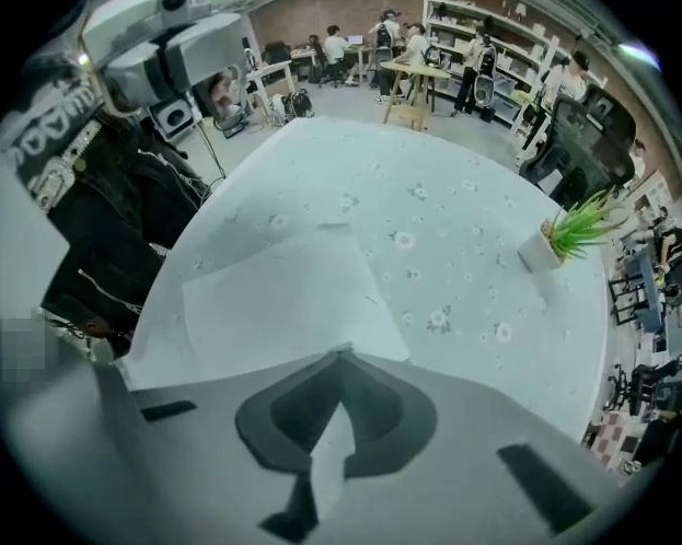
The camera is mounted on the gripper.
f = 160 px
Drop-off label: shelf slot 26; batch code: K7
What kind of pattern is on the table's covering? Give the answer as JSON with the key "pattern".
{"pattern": "floral"}
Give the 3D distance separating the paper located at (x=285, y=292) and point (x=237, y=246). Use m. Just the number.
0.094
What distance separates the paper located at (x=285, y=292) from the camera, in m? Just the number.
0.162
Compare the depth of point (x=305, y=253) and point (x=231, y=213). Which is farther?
point (x=231, y=213)
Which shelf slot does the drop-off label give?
The drop-off label gives shelf slot 26.
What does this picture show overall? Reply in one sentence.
A fisheye view shows a table with a pale floral covering, white paper and a potted green plant on it, in a busy room with people, desks and shelves in the background.
